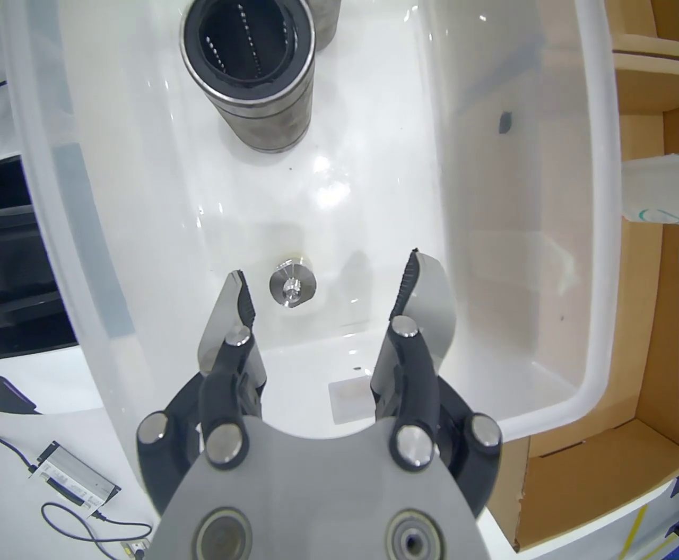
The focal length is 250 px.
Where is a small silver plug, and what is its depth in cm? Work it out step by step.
Position in the image: (291, 286)
Opposite edges: (271, 294), (312, 272)
Span in the image = sqrt((312 - 271)**2 + (294 - 272)**2) = 47 px
Physical span ~ 2.5 cm
Depth = focal length * physical span / span in the image = 250 * 2.5 / 47 = 13.3 cm
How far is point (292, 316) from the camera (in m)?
0.18
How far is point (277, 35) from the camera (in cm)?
10.6
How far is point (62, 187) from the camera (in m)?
0.07
